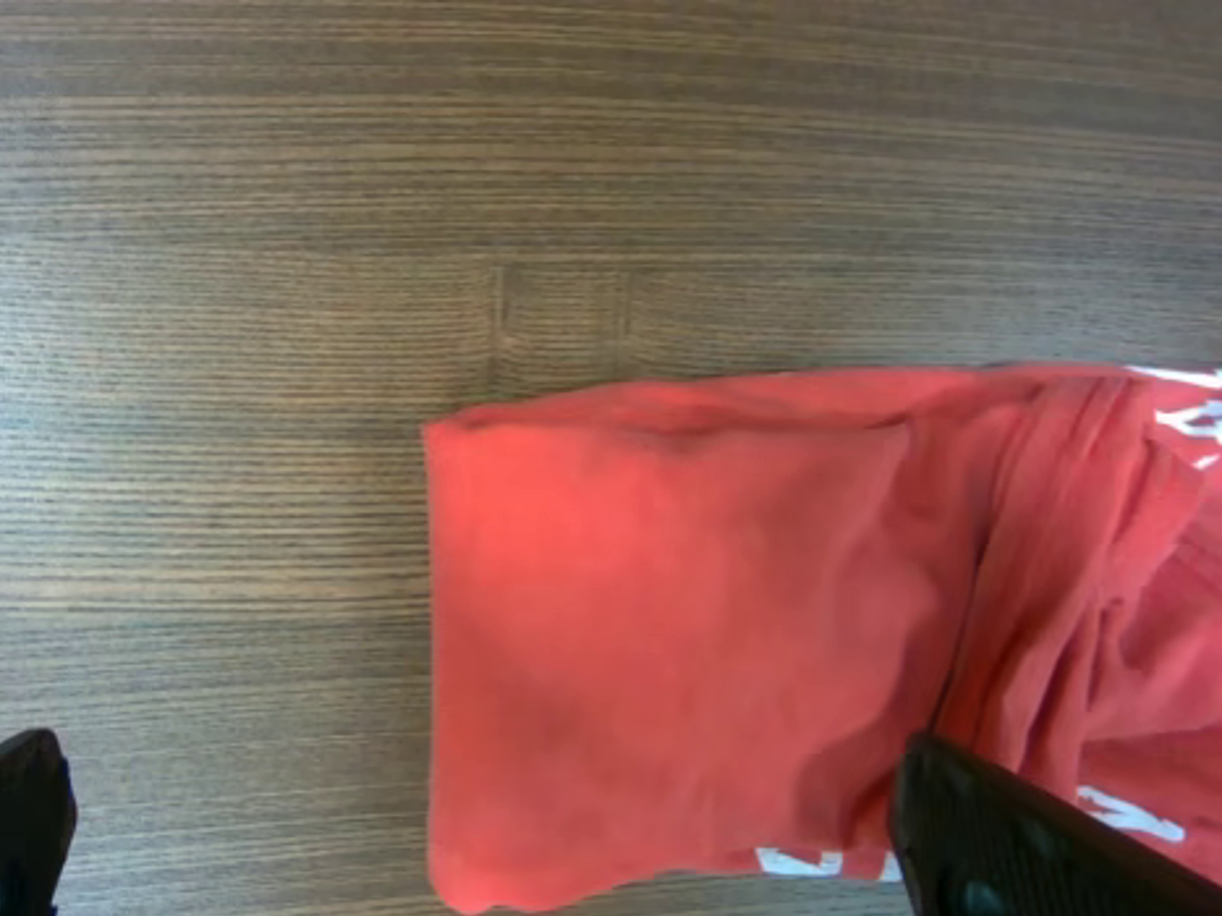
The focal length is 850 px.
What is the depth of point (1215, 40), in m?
0.268
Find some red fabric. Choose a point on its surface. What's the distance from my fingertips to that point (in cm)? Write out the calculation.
Where the fingertips would meet: at (479, 773), depth ≈ 9.5 cm
Red fabric: at (762, 553), depth ≈ 24.3 cm
Ahead = object depth - fingertip depth = 24.3 - 9.5 = 14.8 cm
Right of the fingertips ≈ 8.0 cm
Down from the fingertips ≈ -1.1 cm
Straight-line distance = √(ahead² + right² + down²) = √(14.8² + 8.0² + (-1.1)²) = 16.9 cm
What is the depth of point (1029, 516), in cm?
22.8
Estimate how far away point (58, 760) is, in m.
0.094
